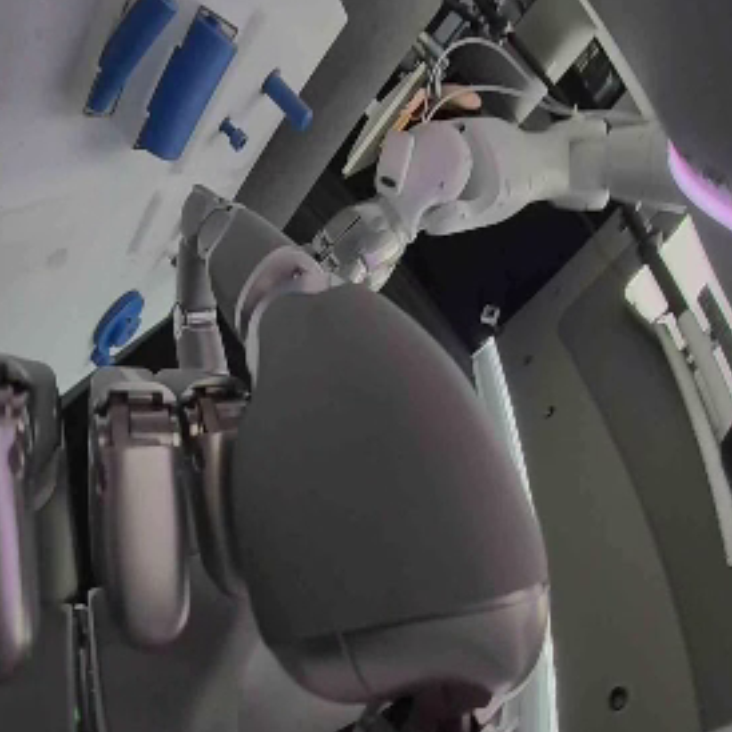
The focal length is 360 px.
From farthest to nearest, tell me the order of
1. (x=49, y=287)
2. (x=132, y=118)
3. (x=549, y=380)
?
(x=549, y=380) > (x=49, y=287) > (x=132, y=118)

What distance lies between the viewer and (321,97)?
1.351 feet

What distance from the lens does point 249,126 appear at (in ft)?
0.89

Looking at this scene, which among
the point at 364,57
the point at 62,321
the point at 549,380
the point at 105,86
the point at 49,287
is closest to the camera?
the point at 105,86

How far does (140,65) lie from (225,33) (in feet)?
0.16

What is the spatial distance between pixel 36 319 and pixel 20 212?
83 mm

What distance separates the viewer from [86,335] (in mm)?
249

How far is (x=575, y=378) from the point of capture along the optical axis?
2367mm

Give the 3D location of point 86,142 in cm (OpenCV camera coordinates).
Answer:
(-13.0, -8.7, 12.2)

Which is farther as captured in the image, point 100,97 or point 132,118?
point 132,118

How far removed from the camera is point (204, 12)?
116mm

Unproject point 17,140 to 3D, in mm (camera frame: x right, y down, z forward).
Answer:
(-133, -72, 82)

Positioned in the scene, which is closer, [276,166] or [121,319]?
[121,319]

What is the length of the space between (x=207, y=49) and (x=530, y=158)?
48.0 centimetres

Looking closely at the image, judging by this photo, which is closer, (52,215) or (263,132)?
(52,215)

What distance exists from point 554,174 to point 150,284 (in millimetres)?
567

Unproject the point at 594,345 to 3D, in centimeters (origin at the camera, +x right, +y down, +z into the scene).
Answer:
(163.6, -8.4, 235.4)

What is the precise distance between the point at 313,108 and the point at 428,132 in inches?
5.86

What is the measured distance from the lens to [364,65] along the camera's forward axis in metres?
0.47

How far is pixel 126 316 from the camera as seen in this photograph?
0.909 feet

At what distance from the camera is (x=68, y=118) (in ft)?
0.33

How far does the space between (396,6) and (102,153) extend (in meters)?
0.44

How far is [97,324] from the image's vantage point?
0.26 meters
